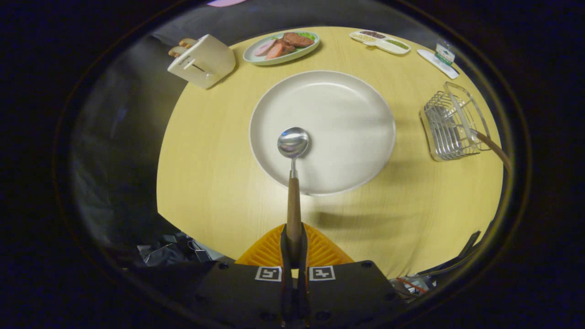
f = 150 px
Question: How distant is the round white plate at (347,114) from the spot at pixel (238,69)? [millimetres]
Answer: 333 mm

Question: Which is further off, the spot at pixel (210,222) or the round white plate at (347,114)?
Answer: The spot at pixel (210,222)

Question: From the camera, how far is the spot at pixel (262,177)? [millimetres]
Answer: 234 mm

